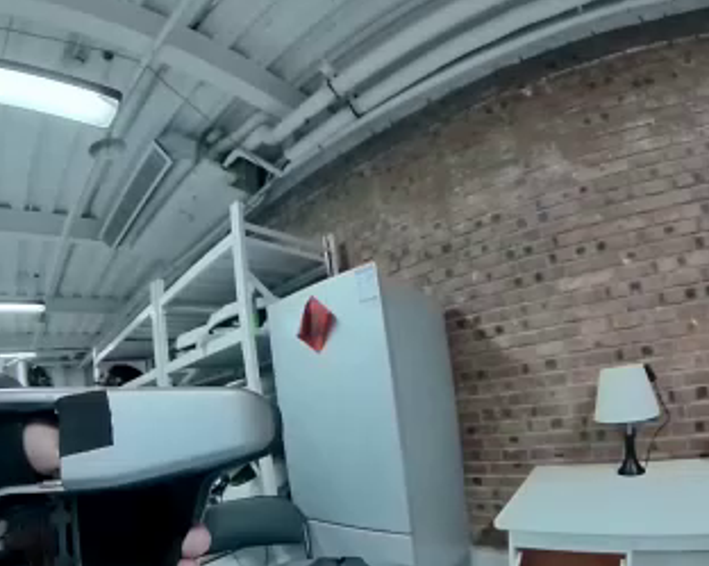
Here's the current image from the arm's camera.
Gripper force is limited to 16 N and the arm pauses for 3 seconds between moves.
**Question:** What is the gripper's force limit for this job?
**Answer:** 16 N

**Question:** quick q: the surface at (228, 198) farther from cam than the tall white fridge located at (389, 417)? Return JSON.
**Answer:** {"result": true}

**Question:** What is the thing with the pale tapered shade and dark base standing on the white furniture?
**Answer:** A table lamp

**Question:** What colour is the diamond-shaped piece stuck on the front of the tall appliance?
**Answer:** The diamond-shaped piece is red.

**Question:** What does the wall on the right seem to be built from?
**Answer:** Brown bricks

